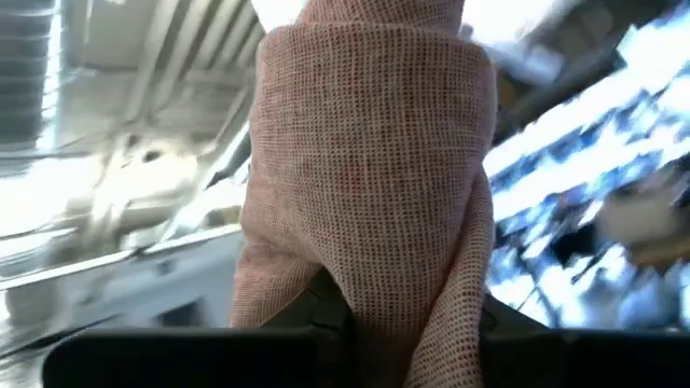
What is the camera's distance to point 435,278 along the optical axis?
0.219 feet

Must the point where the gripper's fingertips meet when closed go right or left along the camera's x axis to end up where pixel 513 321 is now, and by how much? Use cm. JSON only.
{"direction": "right", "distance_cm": 1.8}

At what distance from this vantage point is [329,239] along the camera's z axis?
0.232 ft

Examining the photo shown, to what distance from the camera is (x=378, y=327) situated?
0.067 metres

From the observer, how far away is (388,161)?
6.9 centimetres

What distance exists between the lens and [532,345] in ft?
0.132

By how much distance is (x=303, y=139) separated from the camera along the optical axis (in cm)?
7.5

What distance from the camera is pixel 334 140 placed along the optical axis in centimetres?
7.1

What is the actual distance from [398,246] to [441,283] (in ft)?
0.036

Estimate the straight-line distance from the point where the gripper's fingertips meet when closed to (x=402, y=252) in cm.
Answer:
4.3

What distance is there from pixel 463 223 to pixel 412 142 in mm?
20

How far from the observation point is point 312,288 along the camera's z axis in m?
0.073

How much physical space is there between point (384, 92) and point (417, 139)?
0.011m

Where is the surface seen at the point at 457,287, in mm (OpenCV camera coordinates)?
(20, 16, 64)

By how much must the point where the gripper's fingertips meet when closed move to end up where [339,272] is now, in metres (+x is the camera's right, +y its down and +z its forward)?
(-0.012, -0.004, -0.040)

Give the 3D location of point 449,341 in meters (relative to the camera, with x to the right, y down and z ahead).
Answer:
(0.017, 0.024, 0.059)

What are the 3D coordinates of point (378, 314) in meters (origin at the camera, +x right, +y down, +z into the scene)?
(0.006, 0.022, 0.066)

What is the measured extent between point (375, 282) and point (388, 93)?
1.46 inches

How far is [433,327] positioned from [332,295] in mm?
20

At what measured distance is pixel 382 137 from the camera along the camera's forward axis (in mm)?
69
